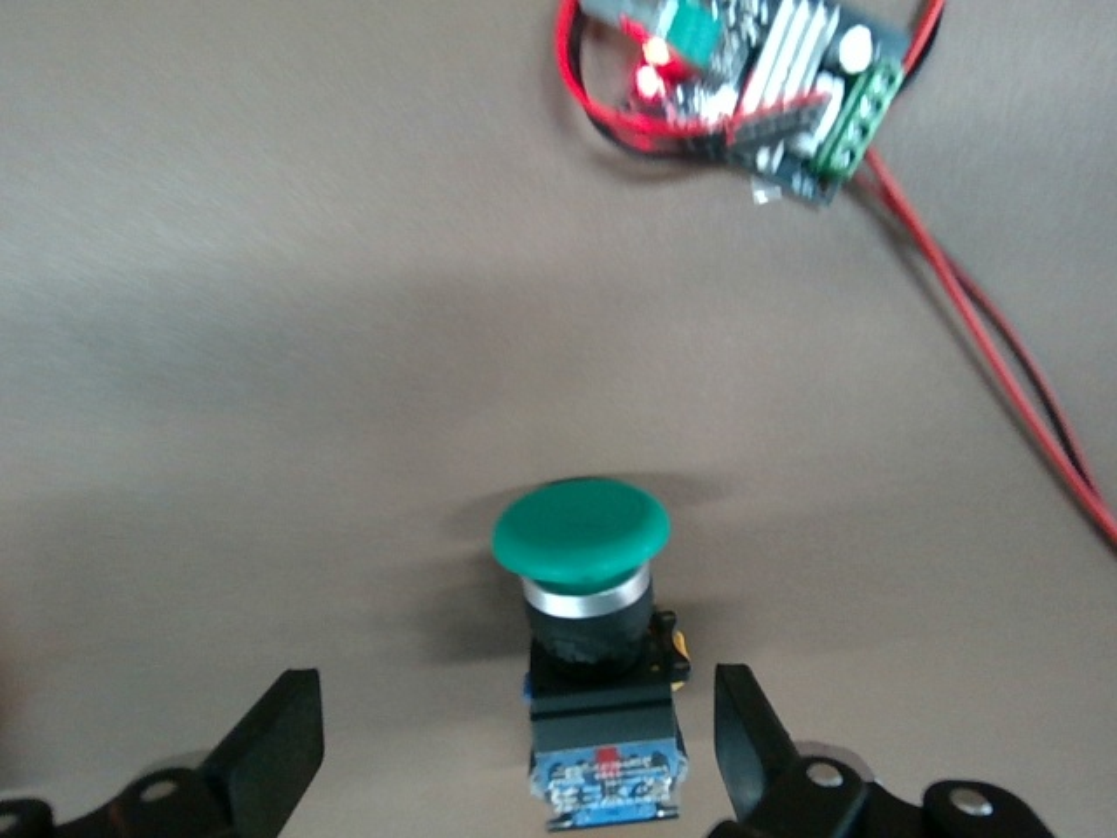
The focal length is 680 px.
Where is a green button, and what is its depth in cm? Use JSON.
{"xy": [576, 536], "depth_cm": 14.4}
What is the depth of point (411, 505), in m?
0.165
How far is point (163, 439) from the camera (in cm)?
16.0
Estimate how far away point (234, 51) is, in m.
0.137
